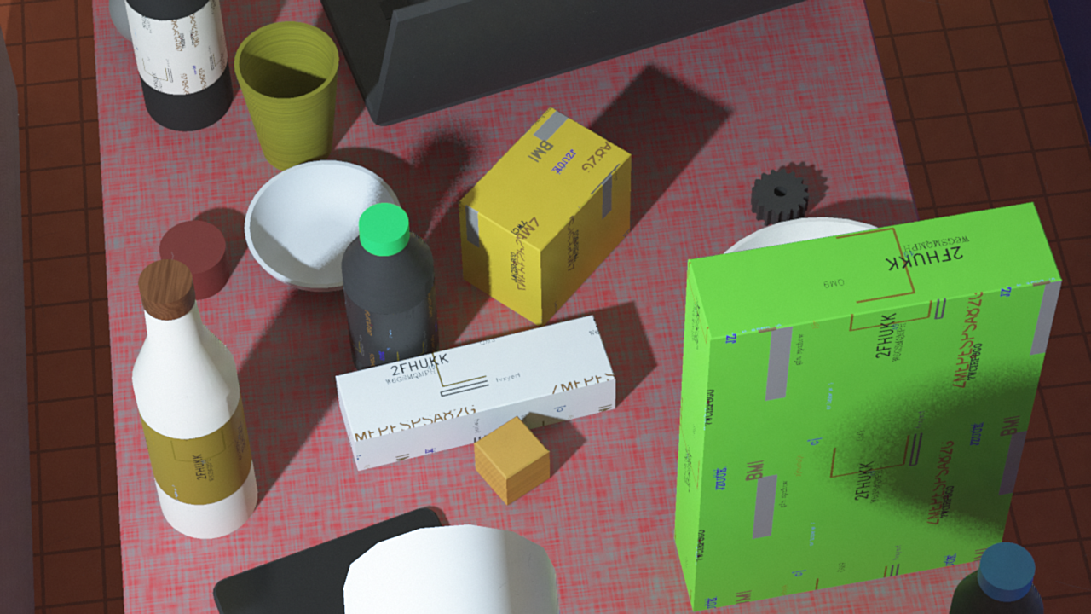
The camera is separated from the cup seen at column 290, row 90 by 6.5 ft.
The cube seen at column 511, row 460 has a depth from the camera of 5.9 ft.
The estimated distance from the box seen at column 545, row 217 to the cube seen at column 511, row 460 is 0.5 ft.
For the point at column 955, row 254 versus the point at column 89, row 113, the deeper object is the point at column 89, row 113.
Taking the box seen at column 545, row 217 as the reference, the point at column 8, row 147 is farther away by 3.0 ft.
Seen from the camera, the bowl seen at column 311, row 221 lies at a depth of 6.4 ft.
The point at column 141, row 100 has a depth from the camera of 6.6 ft.
